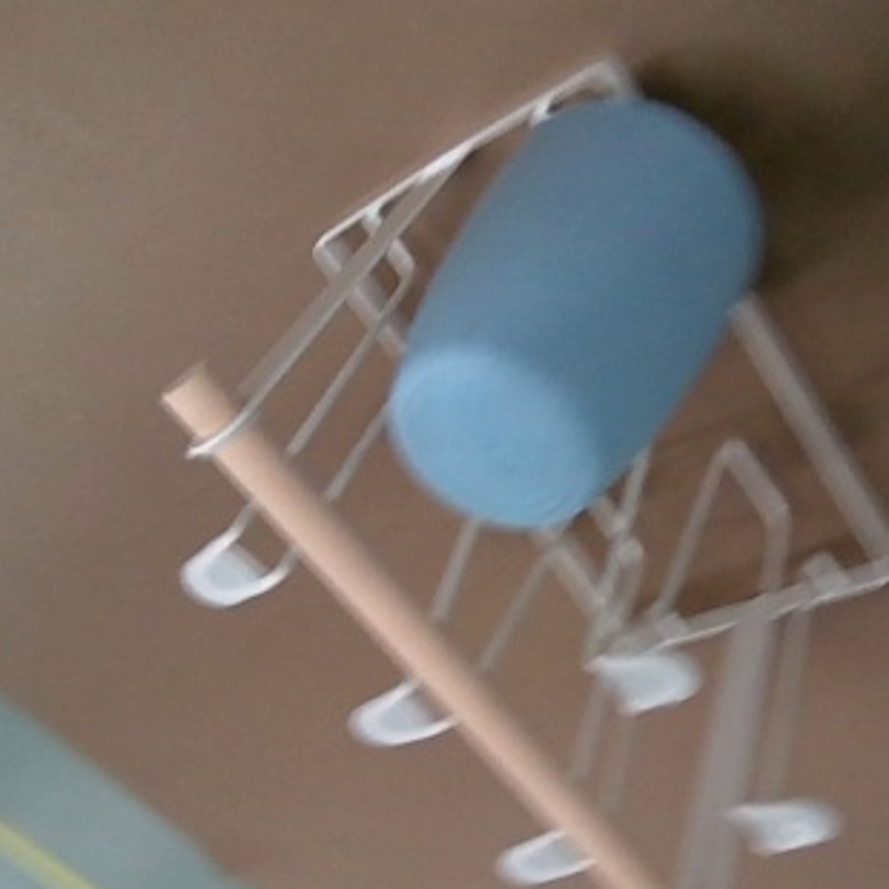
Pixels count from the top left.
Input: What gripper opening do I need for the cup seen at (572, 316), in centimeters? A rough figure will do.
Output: ~7 centimeters
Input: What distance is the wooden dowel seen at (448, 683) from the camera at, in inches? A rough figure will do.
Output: ~12 inches
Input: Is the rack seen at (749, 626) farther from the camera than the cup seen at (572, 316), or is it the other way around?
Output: The rack
